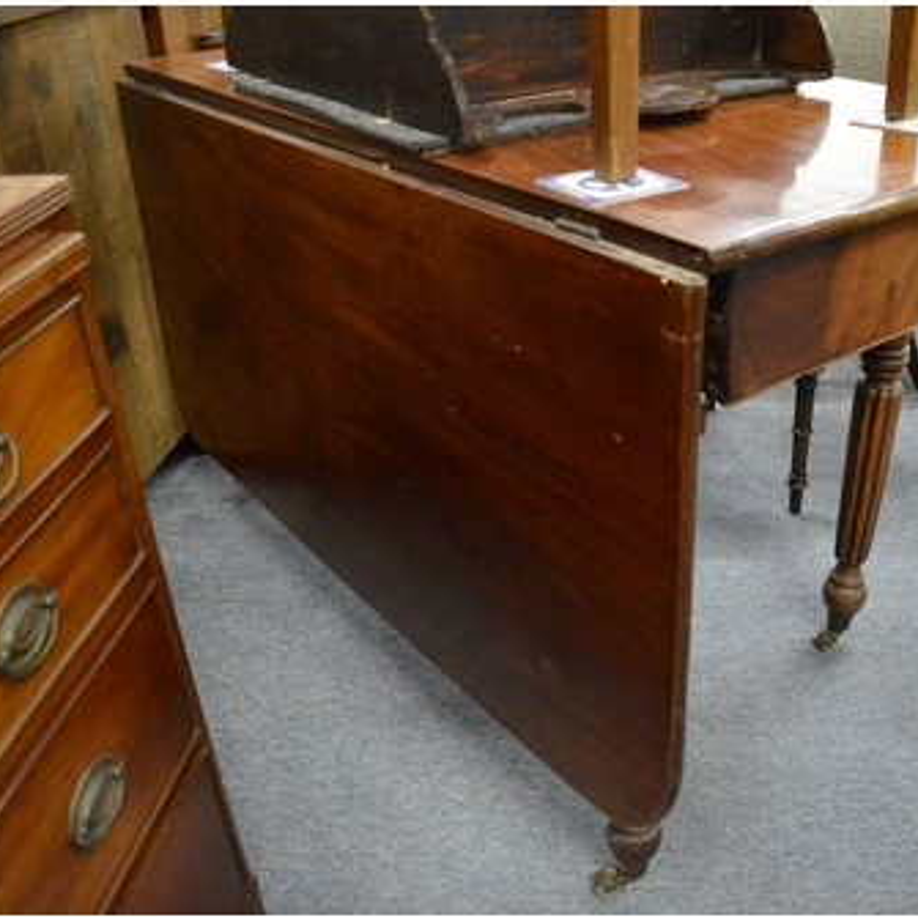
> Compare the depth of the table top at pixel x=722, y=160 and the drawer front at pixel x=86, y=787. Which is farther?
Farther: the table top
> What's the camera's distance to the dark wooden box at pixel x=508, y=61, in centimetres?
Roughly 181.2 centimetres.
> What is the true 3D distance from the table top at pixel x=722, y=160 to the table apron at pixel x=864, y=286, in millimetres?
I get 207 millimetres.
